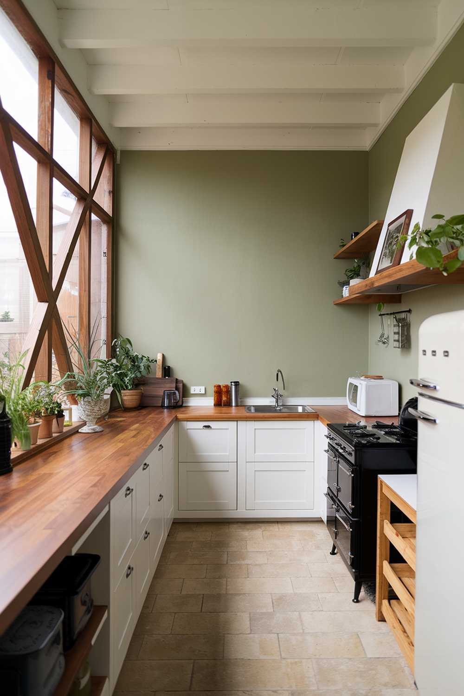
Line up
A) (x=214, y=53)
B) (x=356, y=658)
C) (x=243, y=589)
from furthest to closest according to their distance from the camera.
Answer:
(x=214, y=53) → (x=243, y=589) → (x=356, y=658)

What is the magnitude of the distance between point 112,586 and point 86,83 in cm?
322

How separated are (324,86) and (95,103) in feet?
5.68

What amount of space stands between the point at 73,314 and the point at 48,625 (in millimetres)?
2200

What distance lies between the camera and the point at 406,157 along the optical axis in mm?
2738

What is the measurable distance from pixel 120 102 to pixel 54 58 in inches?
43.3

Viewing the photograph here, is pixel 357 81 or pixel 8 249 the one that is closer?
pixel 8 249

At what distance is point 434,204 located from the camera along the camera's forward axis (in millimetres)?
2213

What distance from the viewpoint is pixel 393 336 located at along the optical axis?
10.9 ft

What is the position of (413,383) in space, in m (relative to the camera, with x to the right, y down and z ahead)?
(0.70, 0.14, 1.65)

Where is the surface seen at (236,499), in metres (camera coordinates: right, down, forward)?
(0.04, 1.21, 3.39)

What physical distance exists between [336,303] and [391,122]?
1497 mm

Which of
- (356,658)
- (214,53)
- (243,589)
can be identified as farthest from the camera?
(214,53)

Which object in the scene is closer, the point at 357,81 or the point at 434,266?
the point at 434,266

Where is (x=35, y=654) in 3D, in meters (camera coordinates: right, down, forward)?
(-0.51, 0.80, 1.10)

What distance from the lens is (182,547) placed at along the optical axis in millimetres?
3014

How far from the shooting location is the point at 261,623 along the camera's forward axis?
7.11 feet

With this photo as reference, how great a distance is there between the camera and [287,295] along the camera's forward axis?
3.90 m

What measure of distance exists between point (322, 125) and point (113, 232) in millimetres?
2080

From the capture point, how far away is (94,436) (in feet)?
8.46

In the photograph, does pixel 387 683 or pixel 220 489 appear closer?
pixel 387 683

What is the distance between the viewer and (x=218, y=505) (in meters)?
3.39

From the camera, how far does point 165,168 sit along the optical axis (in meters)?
3.90
